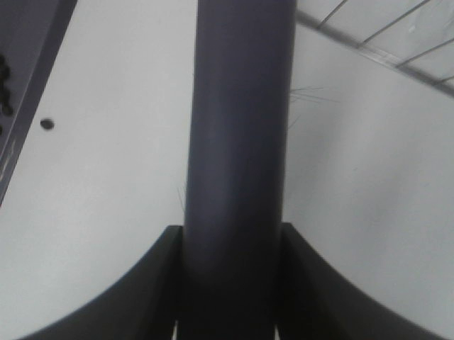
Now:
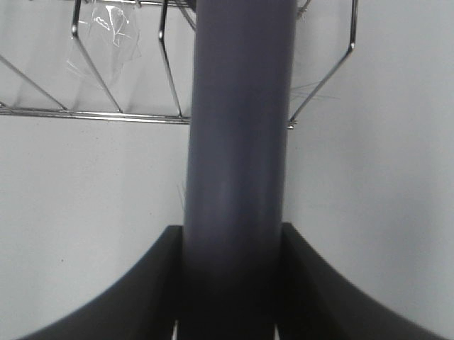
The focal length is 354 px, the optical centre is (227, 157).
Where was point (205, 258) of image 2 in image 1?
moved
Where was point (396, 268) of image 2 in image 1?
out of view
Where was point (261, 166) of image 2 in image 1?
moved
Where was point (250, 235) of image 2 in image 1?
moved
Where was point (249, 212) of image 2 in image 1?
moved
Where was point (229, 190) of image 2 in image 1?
moved
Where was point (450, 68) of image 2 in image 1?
out of view
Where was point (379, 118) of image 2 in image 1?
out of view
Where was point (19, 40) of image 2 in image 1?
out of view
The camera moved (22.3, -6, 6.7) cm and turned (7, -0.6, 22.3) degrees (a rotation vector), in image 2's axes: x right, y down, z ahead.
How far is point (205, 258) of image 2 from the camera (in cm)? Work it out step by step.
In image 1: it moved, so can't triangulate
Depth by eye ≈ 9.6 cm
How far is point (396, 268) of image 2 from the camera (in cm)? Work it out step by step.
In image 1: out of view, so can't triangulate
Depth by eye ≈ 24.5 cm
